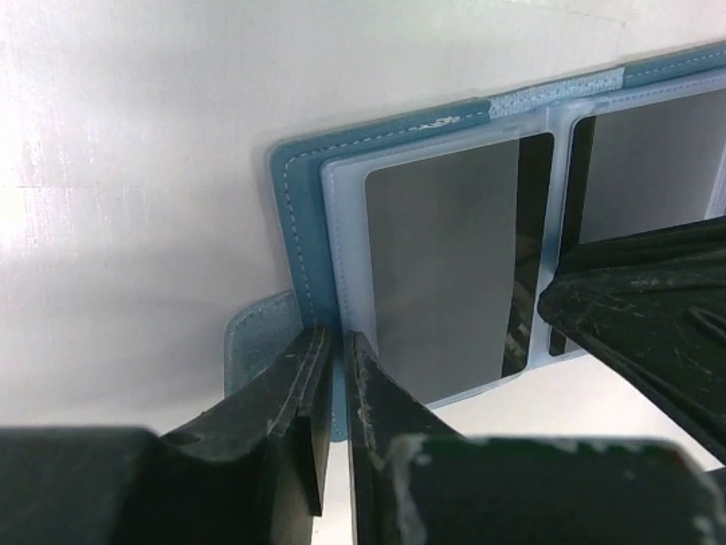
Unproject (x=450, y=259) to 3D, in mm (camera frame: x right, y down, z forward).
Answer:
(24, -3, 145)

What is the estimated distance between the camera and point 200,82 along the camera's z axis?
0.361 ft

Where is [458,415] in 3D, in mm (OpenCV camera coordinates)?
(35, 53, 194)

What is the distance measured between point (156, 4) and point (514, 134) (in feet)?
0.29

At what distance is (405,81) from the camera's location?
126 mm

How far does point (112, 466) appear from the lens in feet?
0.10

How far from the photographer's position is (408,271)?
142mm

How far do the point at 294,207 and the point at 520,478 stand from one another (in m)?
0.10

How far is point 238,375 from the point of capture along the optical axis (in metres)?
0.14

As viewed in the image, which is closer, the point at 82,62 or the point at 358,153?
the point at 82,62

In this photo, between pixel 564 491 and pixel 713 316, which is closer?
pixel 564 491

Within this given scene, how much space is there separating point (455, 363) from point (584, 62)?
93 millimetres

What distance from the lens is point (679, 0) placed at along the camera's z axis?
143mm

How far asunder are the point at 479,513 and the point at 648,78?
6.05 inches

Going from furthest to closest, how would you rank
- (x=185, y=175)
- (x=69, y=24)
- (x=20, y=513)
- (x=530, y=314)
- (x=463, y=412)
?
(x=463, y=412) > (x=530, y=314) > (x=185, y=175) > (x=69, y=24) > (x=20, y=513)

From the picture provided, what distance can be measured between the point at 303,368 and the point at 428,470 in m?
0.08

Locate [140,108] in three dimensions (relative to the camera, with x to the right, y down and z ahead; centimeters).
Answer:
(-4.6, -3.4, 10.8)

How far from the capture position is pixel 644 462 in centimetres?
3.3

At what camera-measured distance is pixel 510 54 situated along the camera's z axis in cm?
13.3

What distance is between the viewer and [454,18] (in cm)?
12.3

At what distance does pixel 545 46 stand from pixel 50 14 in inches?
4.41

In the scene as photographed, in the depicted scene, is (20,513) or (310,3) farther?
(310,3)

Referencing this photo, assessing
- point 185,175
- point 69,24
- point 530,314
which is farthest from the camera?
point 530,314
